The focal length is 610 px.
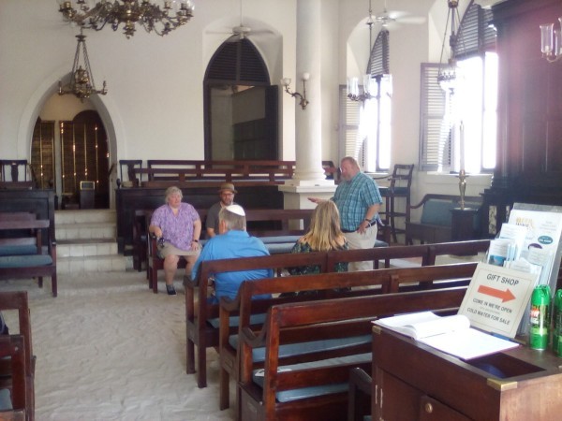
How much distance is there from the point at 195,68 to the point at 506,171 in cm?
656

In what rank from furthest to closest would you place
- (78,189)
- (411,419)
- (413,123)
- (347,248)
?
1. (78,189)
2. (413,123)
3. (347,248)
4. (411,419)

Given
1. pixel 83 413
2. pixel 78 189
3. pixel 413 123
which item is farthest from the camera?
pixel 78 189

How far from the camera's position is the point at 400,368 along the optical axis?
5.61 feet

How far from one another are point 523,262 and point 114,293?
520 centimetres

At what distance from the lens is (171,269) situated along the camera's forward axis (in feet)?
20.5

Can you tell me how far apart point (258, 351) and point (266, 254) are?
3.48ft

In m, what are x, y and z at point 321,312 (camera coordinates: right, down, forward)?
(0.16, 0.41, 2.44)

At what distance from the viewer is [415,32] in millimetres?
9500

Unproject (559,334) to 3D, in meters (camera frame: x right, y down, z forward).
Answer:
(0.74, 0.33, 1.63)

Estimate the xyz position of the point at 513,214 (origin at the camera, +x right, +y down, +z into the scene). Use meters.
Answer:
(0.74, 0.01, 1.93)

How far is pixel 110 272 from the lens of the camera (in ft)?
24.9

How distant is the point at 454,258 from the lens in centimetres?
621

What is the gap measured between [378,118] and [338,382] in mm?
8530

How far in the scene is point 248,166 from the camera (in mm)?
10648

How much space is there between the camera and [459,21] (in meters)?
8.79

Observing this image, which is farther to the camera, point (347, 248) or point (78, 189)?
point (78, 189)

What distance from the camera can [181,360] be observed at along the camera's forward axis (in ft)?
13.8

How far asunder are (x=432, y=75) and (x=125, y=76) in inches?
207

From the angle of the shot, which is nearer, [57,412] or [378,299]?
[378,299]

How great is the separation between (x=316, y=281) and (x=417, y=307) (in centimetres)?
54

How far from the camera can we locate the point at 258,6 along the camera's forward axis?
1125 cm

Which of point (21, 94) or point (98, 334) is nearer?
point (98, 334)
